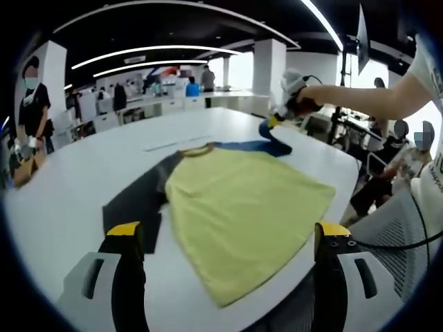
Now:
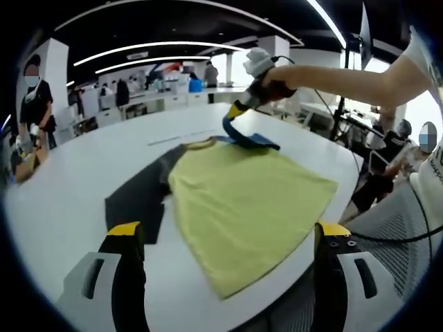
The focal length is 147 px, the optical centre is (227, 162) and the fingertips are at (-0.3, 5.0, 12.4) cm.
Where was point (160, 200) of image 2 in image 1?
[157, 210]
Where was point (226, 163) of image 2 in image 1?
[224, 170]
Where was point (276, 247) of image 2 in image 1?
[274, 255]
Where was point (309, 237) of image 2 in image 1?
[308, 243]
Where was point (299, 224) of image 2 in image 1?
[297, 231]
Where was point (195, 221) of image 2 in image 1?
[193, 231]
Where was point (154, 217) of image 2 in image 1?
[151, 227]
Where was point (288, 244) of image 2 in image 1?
[286, 252]
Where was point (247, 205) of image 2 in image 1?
[245, 214]
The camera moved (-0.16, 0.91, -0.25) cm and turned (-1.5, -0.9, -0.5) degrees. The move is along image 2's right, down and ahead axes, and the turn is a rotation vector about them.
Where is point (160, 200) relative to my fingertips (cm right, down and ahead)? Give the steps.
Match in image 1: (157, 210)
Lens distortion: too large to triangulate
Estimated depth ≈ 26.6 cm
Right of the camera ≈ -13.4 cm
Down from the camera ≈ 7.6 cm
Offset = (right, down, depth) - fingertips = (-13.4, 7.6, 26.6) - (-0.3, 5.0, 12.4) = (-13.1, 2.6, 14.2) cm
Would the fingertips close on that exact spot? no
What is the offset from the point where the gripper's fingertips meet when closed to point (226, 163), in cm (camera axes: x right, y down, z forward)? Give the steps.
Match in image 1: (224, 170)
Lens distortion: small
Without the rotation = (224, 170) rotated by (1.5, 0.9, 0.5) degrees = (226, 166)
Shift in y = 166 - 163 = 3 px, too small to triangulate
Estimated depth ≈ 38.8 cm
Right of the camera = (x - centre x) · depth / focal length = (226 - 227) · 38.8 / 147 = -0.3 cm
Down from the camera = (y - centre y) · depth / focal length = (163 - 162) · 38.8 / 147 = 0.3 cm
Offset = (right, down, depth) - fingertips = (-0.3, 0.3, 38.8) - (-0.3, 5.0, 12.4) = (0.0, -4.7, 26.4) cm
Would the fingertips close on that exact spot? no
